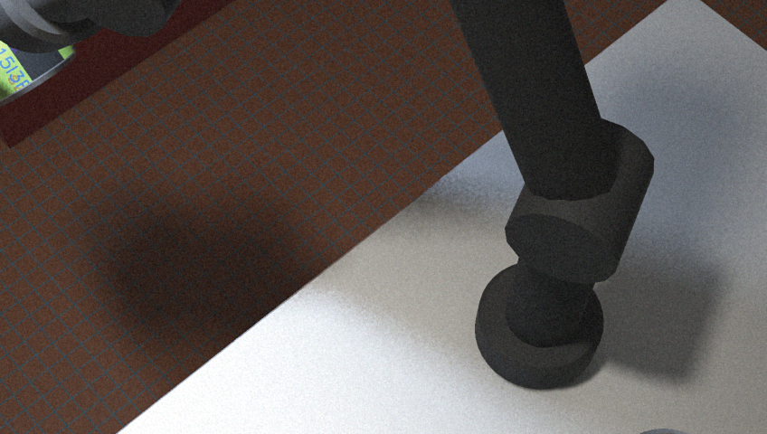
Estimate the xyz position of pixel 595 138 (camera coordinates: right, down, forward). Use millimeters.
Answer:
(118, -44, 675)

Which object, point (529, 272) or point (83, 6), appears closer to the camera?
point (83, 6)

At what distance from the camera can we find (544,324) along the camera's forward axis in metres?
0.831

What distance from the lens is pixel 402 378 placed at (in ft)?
2.913

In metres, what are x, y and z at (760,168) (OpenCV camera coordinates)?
(0.308, -0.040, 0.988)

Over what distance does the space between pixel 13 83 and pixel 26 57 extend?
0.81 inches

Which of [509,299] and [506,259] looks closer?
[509,299]

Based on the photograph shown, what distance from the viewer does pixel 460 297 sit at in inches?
36.31

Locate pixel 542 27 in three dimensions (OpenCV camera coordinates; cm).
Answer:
(7.9, -9.4, 60.3)

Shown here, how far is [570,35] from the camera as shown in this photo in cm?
62.5

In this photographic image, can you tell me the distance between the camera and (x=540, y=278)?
2.565 feet

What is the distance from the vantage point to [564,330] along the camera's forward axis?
2.774 feet

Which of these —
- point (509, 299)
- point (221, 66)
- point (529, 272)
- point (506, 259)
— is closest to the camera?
point (529, 272)

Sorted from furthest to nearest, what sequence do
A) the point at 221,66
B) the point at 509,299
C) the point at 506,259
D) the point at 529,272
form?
the point at 221,66 → the point at 506,259 → the point at 509,299 → the point at 529,272

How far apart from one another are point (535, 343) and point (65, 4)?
15.68 inches

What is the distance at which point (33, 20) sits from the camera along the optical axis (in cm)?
71.7

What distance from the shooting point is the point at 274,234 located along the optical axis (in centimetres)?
177.5

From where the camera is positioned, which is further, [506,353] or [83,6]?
[506,353]

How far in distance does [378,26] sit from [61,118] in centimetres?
52.5

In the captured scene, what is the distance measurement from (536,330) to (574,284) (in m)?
0.076

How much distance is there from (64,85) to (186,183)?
0.236 meters

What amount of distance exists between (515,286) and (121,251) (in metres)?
1.035

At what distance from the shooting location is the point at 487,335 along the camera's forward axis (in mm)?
870
